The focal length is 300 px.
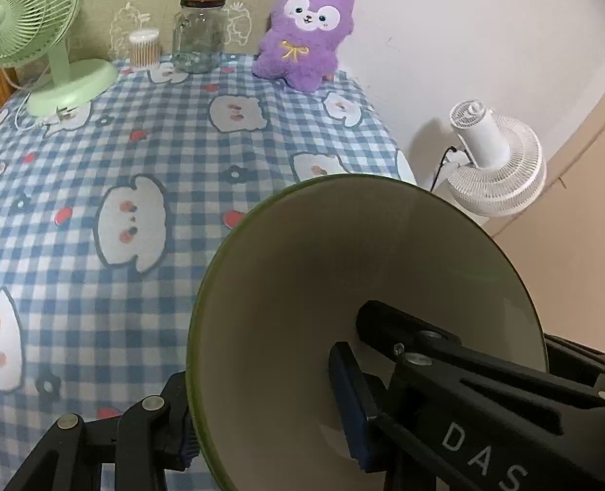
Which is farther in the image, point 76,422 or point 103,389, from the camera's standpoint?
point 103,389

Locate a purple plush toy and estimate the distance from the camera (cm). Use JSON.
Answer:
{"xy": [307, 37], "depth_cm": 38.5}

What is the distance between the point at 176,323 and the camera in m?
0.217

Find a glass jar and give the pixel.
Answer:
(200,34)

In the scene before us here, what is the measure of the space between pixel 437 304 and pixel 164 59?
0.565 meters

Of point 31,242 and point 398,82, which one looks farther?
point 398,82

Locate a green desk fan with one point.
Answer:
(25, 22)

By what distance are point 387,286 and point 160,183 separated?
0.258 metres

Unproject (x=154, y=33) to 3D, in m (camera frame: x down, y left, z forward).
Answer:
(-0.356, 0.229, 0.354)

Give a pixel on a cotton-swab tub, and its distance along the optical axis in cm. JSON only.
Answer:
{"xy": [145, 46], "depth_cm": 35.5}

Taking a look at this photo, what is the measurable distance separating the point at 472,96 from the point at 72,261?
35.16 inches

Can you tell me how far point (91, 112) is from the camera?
1.039 feet

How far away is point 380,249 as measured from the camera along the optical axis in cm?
11.7

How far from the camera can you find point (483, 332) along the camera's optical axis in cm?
10.8

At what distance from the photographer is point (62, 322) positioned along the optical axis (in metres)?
0.185

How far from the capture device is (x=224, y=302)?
7.4 cm

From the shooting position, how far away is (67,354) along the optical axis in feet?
0.570

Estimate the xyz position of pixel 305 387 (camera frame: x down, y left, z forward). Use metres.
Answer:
(0.055, -0.002, 0.106)

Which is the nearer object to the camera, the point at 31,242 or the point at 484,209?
the point at 31,242

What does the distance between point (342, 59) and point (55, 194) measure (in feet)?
1.846

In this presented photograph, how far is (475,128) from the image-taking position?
50.8 centimetres
